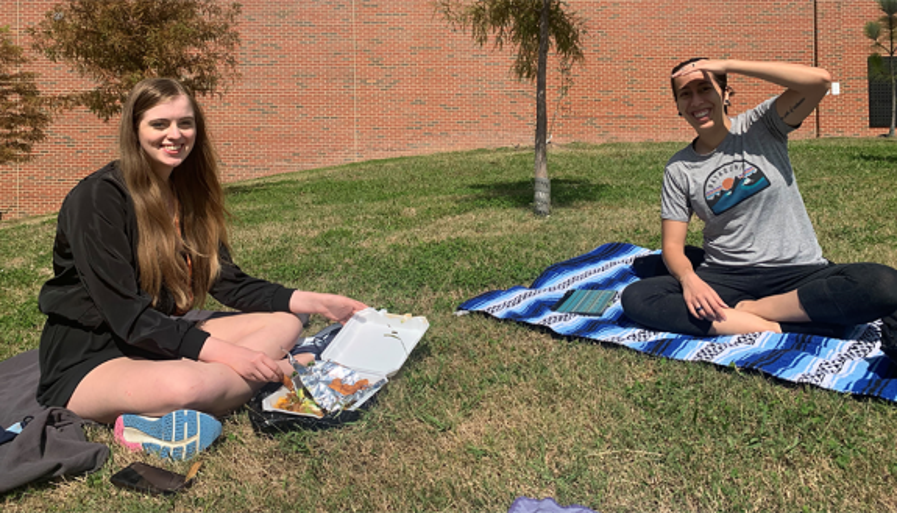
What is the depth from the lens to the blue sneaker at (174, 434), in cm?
237.1
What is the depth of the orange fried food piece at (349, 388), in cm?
269.1
